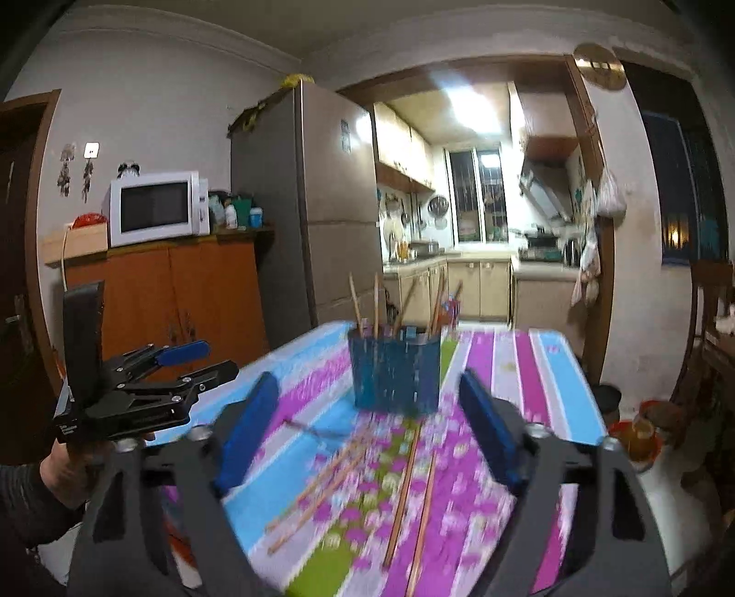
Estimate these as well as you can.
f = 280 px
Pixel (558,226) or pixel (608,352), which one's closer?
pixel (608,352)

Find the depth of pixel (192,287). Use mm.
894

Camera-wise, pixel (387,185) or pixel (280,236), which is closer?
pixel (280,236)

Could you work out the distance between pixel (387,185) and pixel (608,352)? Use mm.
2659

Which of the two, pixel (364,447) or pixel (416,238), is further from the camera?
pixel (416,238)

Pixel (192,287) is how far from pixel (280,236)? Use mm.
454

